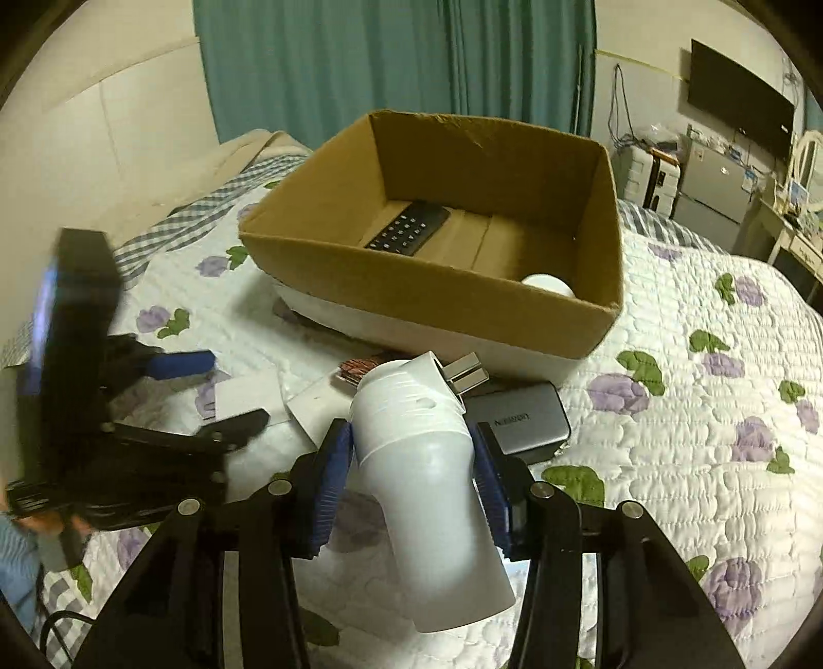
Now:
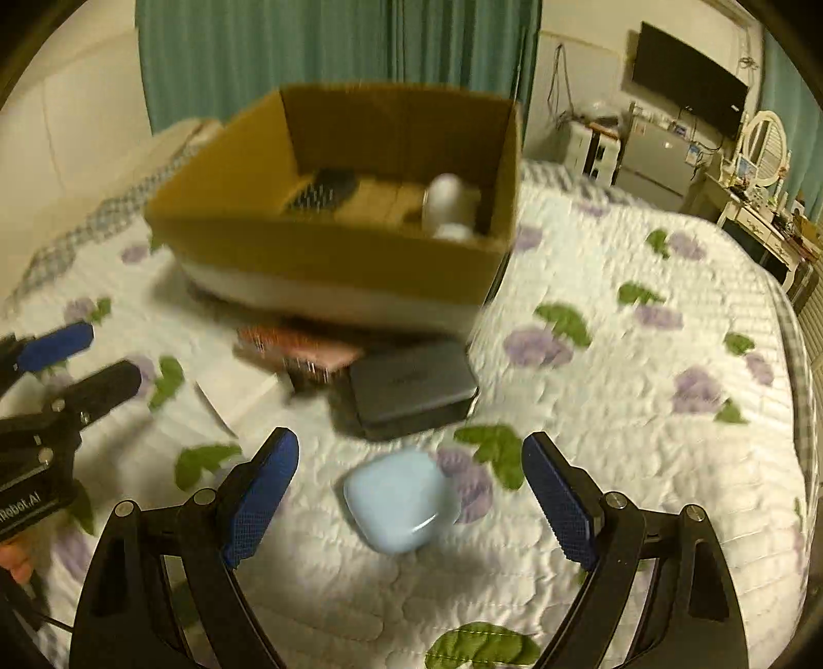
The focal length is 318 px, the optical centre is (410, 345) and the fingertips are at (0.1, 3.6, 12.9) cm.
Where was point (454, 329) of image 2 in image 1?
[551, 376]
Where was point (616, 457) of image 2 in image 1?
[681, 502]
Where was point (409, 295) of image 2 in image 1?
[511, 342]
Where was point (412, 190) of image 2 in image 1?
[503, 226]
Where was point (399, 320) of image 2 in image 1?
[499, 363]
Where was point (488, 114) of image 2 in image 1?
[578, 156]
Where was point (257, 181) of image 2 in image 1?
[348, 206]
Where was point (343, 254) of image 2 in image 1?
[450, 301]
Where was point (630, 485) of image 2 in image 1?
[690, 527]
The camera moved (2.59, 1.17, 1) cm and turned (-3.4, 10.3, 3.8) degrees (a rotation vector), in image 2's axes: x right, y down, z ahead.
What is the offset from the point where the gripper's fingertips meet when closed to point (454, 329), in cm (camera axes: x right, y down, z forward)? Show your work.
Match in image 1: (551, 376)
Lens distortion: too large to triangulate
Depth by eye ≈ 17.1 cm
Right of the camera = (x − centre x) × depth / focal length = (454 − 410) × 17.1 / 318 = 2.4 cm
Down from the camera = (y − centre y) × depth / focal length = (329 − 345) × 17.1 / 318 = -0.9 cm
From the fingertips = (right, down, depth) − fingertips = (2.4, -0.9, 17.1) − (0.1, 3.6, 12.9) = (2.3, -4.5, 4.2) cm
Between the fingers? no
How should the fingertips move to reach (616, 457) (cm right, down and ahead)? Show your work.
Match in image 1: (681, 502)
Lens distortion: too large to triangulate
Depth by eye ≈ 12.9 cm
Right of the camera ≈ 10.4 cm
Down from the camera ≈ 5.7 cm
From the fingertips = (right, down, depth) − fingertips = (10.4, 5.7, 12.9) − (0.1, 3.6, 12.9) = (10.3, 2.1, 0.0) cm
Between the fingers? no
